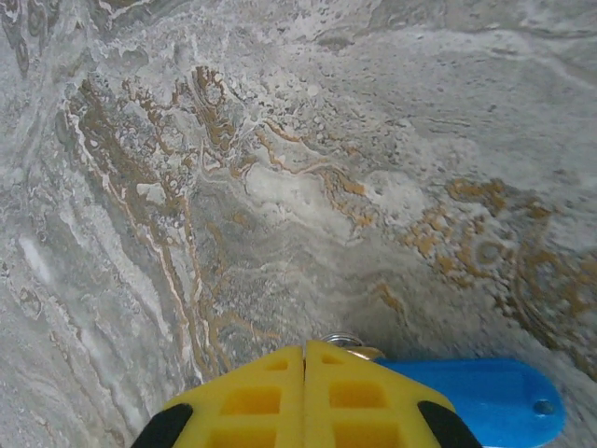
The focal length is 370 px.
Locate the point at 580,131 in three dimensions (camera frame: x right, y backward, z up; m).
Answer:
(0.059, -0.076, 0.020)

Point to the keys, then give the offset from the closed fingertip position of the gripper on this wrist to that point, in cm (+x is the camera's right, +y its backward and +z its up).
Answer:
(485, 397), offset (4.3, 0.8, -0.5)

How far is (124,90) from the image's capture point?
0.143 m

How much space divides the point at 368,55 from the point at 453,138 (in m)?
0.032

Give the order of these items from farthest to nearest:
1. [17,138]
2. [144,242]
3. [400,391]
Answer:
[17,138], [144,242], [400,391]

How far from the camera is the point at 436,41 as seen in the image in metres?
0.088

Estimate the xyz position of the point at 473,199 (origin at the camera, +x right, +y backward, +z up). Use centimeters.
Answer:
(4.1, -8.7, 0.6)

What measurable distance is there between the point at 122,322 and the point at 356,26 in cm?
14.4

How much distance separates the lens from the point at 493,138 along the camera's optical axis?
83mm

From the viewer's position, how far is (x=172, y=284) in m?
0.139

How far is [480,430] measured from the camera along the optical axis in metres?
0.086

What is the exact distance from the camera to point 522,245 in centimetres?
8.2

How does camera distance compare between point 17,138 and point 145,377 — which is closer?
point 145,377

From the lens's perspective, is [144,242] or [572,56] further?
[144,242]

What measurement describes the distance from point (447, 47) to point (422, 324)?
69mm

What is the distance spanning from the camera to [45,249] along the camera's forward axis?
181 millimetres

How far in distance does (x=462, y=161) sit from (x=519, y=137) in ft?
0.042

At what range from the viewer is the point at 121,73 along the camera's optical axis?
143mm

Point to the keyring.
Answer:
(340, 338)
